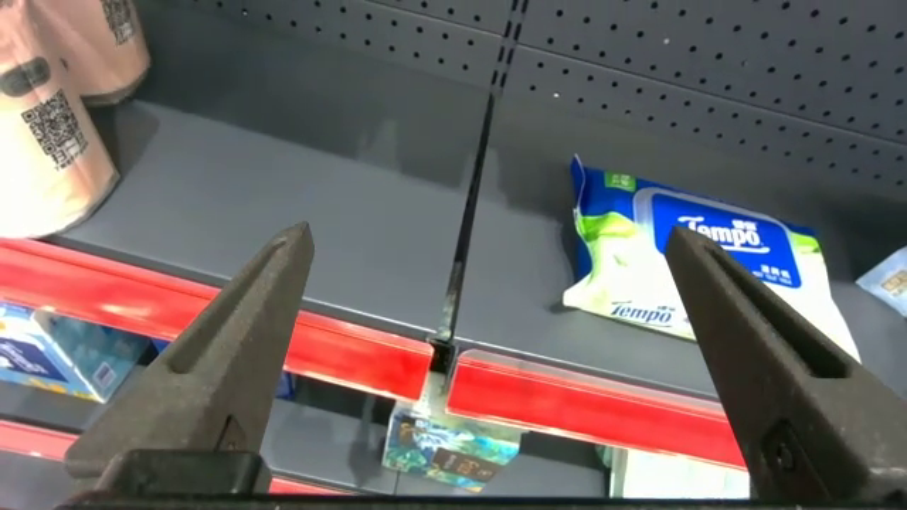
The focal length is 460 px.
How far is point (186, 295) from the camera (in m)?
0.27
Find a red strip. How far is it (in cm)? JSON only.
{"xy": [593, 410], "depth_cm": 28.3}
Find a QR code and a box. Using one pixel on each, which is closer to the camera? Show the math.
QR code: pixel (51, 121), depth ≈ 23.6 cm
Box: pixel (448, 448), depth ≈ 50.6 cm
Comparison: 23.6 < 50.6
Closer: QR code
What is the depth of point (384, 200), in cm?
34.1
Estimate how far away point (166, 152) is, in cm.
32.6
